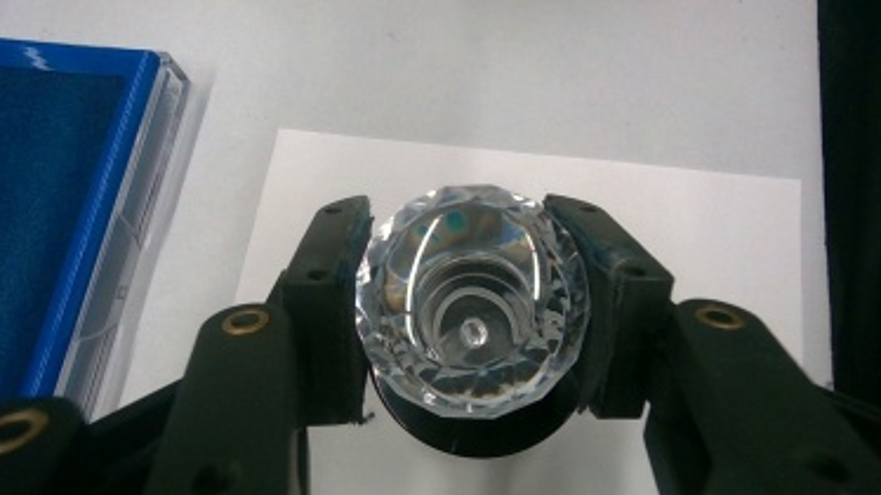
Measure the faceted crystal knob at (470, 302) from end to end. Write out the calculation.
Physical span ≈ 4.0 cm
Edge pixels: (356, 302), (587, 302)
Span in pixels = 587 - 356 = 231 px
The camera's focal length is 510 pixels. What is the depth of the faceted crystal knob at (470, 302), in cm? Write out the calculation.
Distance from the camera = focal length * physical span / span in pixels = 510 * 4.0 / 231 = 8.8 cm
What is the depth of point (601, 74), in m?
0.15
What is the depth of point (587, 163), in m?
0.14
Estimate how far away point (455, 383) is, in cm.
8.2
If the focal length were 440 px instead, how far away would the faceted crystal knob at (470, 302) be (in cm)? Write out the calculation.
Distance from the camera = focal length * physical span / span in pixels = 440 * 4.0 / 231 = 7.6 cm
